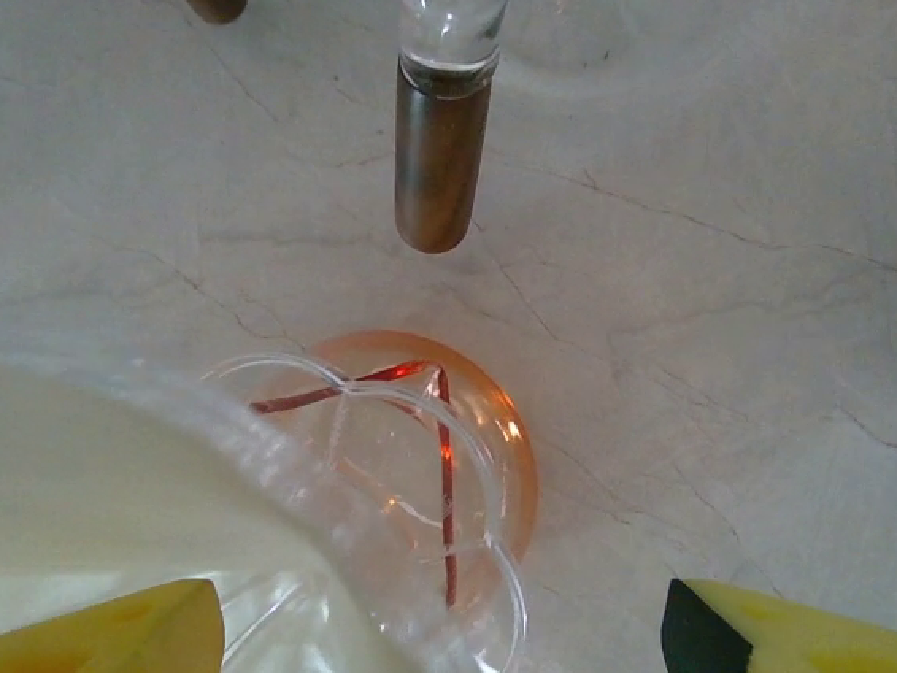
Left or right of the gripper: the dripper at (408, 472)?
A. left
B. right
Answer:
A. left
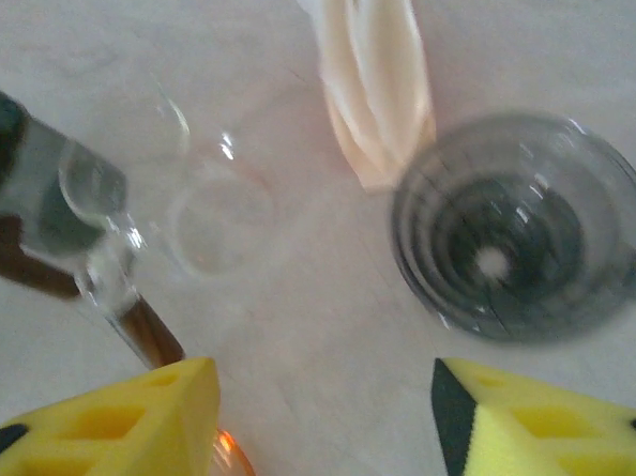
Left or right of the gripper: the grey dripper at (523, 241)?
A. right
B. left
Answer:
A. right
